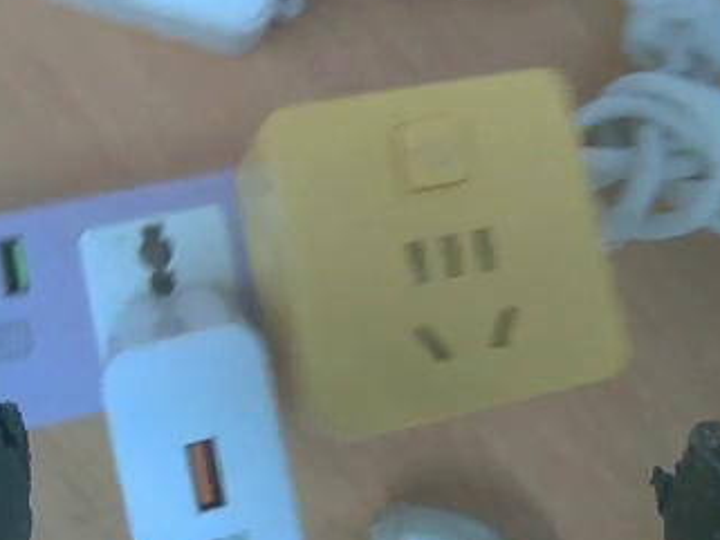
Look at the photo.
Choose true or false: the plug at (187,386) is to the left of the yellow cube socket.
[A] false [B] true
B
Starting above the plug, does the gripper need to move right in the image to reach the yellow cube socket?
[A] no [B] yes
B
